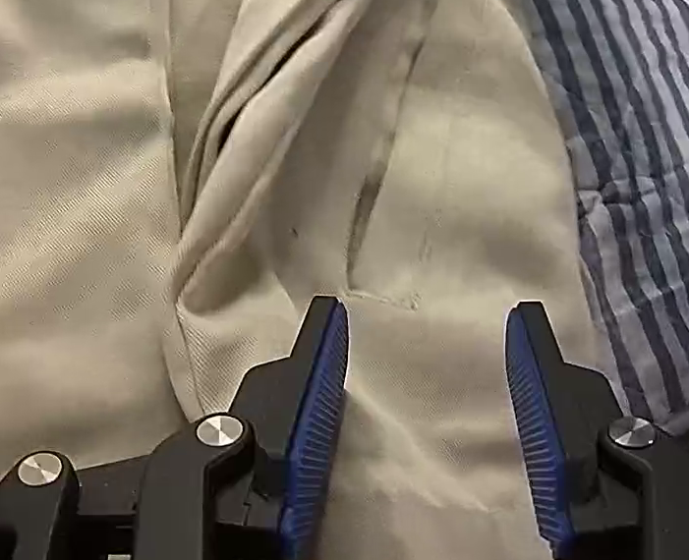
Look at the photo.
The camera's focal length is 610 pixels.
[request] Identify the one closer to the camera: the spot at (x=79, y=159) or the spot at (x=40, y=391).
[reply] The spot at (x=40, y=391)
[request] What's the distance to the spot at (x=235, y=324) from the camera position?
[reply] 0.143 m
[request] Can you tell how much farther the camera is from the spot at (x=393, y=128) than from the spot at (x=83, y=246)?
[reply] 0.031 m
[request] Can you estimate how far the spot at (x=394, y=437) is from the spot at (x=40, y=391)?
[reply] 0.090 m
